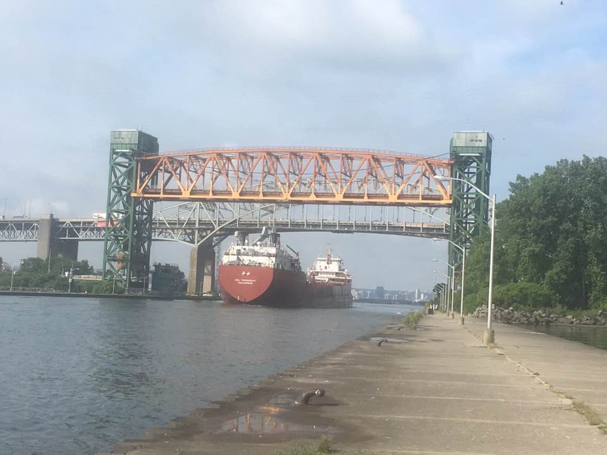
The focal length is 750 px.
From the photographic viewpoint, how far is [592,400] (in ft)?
50.3

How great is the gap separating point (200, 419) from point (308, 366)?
372 inches

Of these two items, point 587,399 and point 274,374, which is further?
point 274,374

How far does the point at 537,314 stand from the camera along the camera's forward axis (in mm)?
66438

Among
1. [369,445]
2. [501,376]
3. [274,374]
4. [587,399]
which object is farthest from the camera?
[274,374]

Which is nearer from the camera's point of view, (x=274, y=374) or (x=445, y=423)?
(x=445, y=423)

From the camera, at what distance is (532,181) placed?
2793 inches

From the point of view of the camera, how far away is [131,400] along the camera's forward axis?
17.5m

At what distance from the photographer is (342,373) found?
20344mm

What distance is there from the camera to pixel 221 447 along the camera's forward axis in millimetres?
10820

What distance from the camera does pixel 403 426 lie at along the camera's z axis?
12.2 m

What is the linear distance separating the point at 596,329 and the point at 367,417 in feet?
169

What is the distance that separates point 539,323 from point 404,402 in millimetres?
54616

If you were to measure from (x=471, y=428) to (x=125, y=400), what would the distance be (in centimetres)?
882

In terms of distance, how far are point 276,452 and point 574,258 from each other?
210 ft

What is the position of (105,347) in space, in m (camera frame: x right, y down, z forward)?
(-8.31, 5.05, 31.55)

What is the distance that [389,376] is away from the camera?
65.3 feet

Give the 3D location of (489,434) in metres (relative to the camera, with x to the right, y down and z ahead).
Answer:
(2.84, 3.17, 11.52)

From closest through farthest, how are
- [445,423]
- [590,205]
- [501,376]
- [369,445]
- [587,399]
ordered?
1. [369,445]
2. [445,423]
3. [587,399]
4. [501,376]
5. [590,205]

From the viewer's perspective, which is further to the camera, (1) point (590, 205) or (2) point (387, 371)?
(1) point (590, 205)

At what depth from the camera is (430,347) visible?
103 ft

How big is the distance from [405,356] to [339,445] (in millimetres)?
16637

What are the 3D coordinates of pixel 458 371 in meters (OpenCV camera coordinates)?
(4.40, 4.07, 21.31)
